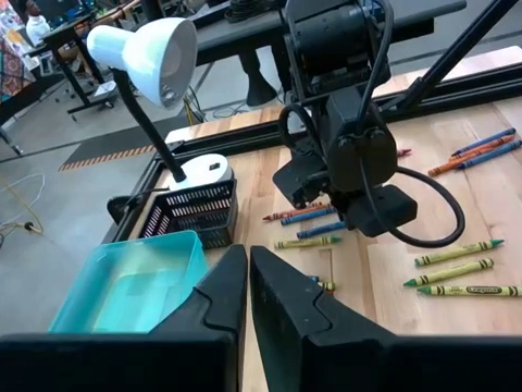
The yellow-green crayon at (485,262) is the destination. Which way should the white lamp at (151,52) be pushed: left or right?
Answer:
Right
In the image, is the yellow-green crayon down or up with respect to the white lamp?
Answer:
Down
